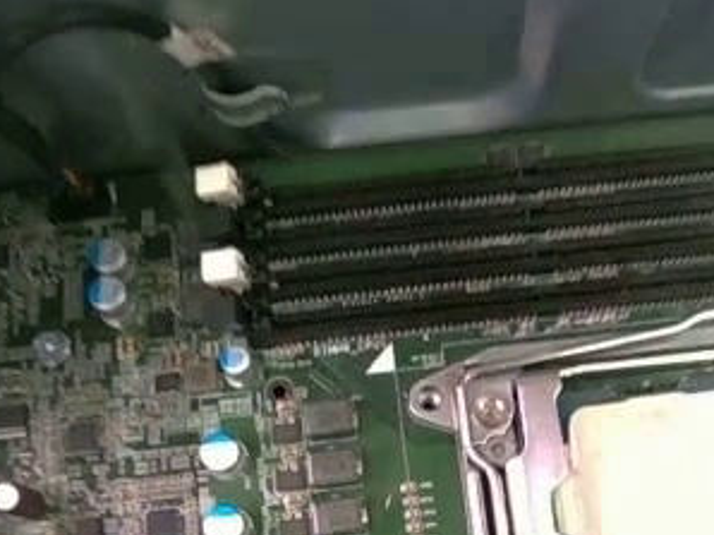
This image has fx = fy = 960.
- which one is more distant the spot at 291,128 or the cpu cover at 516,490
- The spot at 291,128
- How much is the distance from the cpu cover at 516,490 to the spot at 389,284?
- 2.1 in
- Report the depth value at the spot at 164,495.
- 7.9 in
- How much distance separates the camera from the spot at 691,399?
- 7.6 in
